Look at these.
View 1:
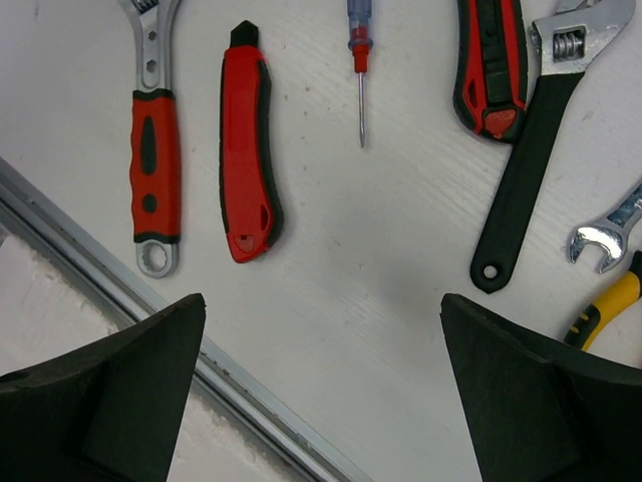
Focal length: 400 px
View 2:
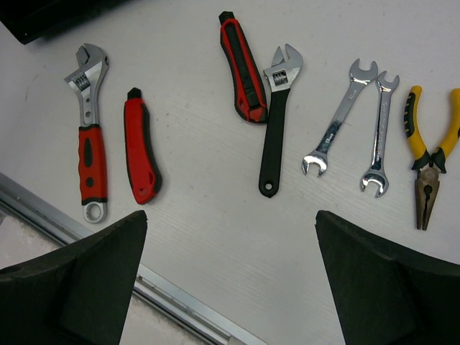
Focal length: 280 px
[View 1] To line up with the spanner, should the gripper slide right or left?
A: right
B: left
A
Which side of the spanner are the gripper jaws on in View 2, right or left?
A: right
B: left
B
